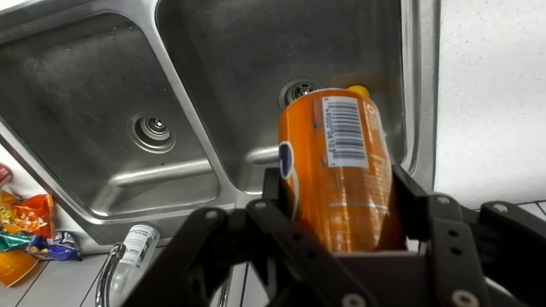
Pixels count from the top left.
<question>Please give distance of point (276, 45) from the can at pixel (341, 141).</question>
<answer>Around 0.508 m, point to point.</answer>
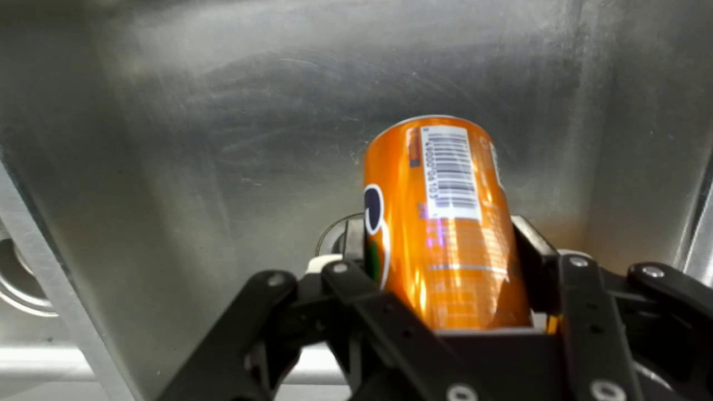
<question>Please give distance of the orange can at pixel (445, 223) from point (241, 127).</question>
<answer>Around 0.241 m, point to point.</answer>
